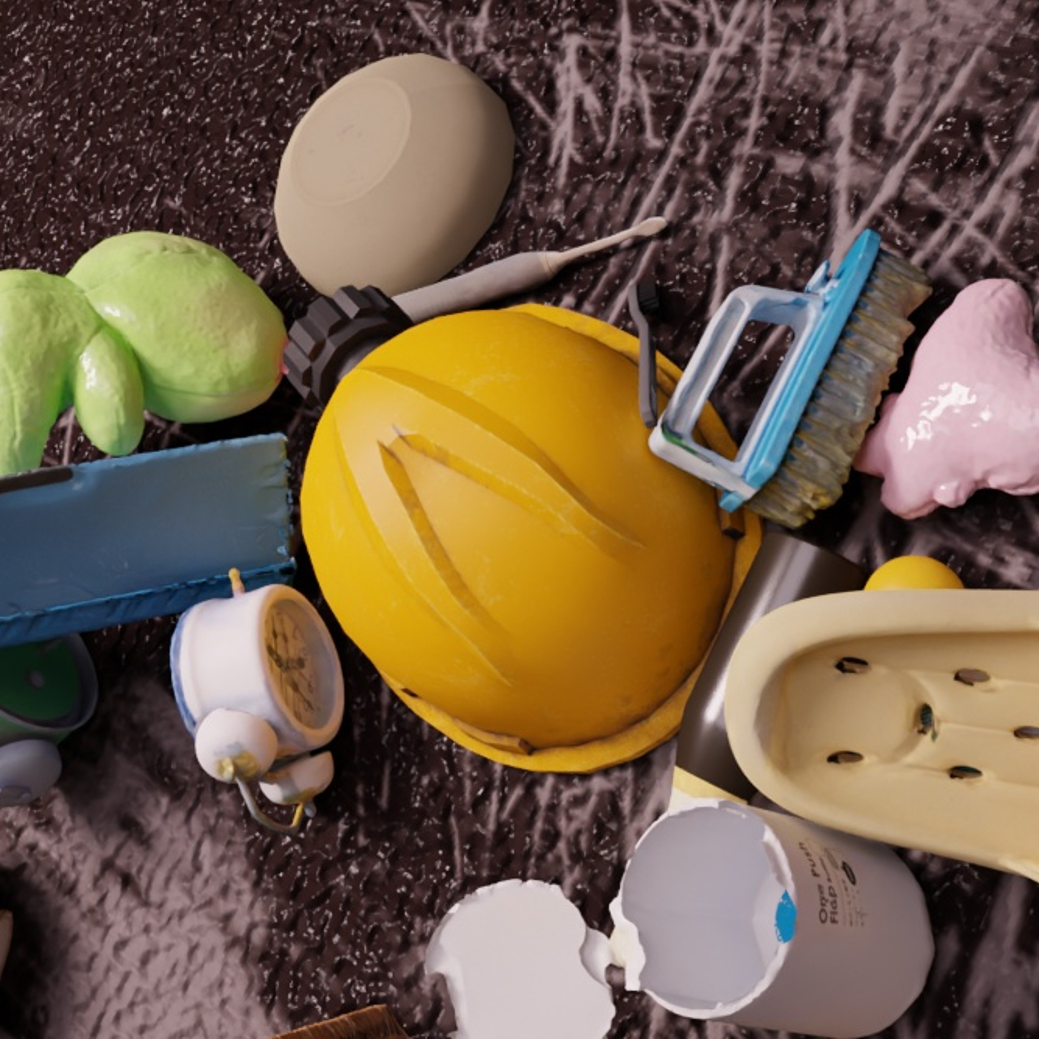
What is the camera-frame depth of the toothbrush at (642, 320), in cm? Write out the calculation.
Edge pixels: (640, 282), (656, 425)
Actual size across the line of sight ≈ 6.3 cm
Size in pixels = √((656 − 640)² + (425 − 282)²) = 144 px
Focal length ≈ 1430 px
Distance = focal length × actual size ÷ size in pixels = 1430 × 6.3 ÷ 144 = 62.6 cm
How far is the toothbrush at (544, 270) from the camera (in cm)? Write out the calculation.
Edge pixels: (402, 312), (668, 223)
Actual size across the line of sight ≈ 14.5 cm
Size in pixels = √((668 − 402)² + (312 − 223)²) = 280 px
Distance = focal length × actual size ÷ size in pixels = 1430 × 14.5 ÷ 280 = 74.1 cm
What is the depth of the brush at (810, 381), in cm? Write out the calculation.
Edge pixels: (875, 231), (723, 510)
Actual size across the line of sight ≈ 13.2 cm
Size in pixels = √((875 − 723)² + (510 − 231)²) = 318 px
Distance = focal length × actual size ÷ size in pixels = 1430 × 13.2 ÷ 318 = 59.4 cm
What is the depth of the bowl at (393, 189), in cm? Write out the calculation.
Edge pixels: (395, 55), (395, 294)
Actual size across the line of sight ≈ 13.3 cm
Size in pixels = 294 − 55 = 239 px
Distance = focal length × actual size ÷ size in pixels = 1430 × 13.3 ÷ 239 = 79.6 cm
